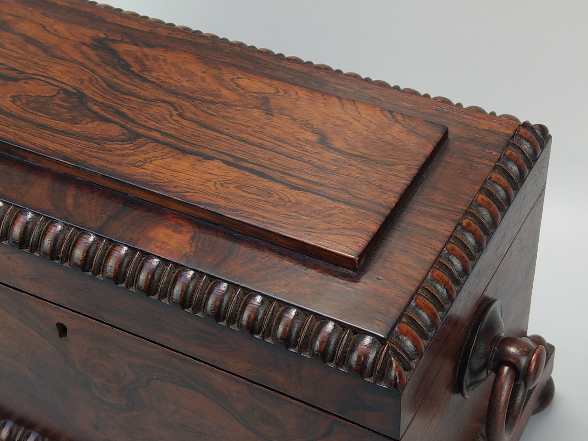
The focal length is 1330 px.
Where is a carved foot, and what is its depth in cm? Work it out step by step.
Location: (545, 396)
Edge pixels: (533, 414), (553, 377)
Apparent size = sqrt((553 - 533)**2 + (414 - 377)**2) = 42 px
Actual size ~ 2.6 cm
Depth = focal length * actual size / apparent size = 1330 * 2.6 / 42 = 82.3 cm
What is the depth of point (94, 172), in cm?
67.4
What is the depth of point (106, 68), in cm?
74.1
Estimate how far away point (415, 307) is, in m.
0.623
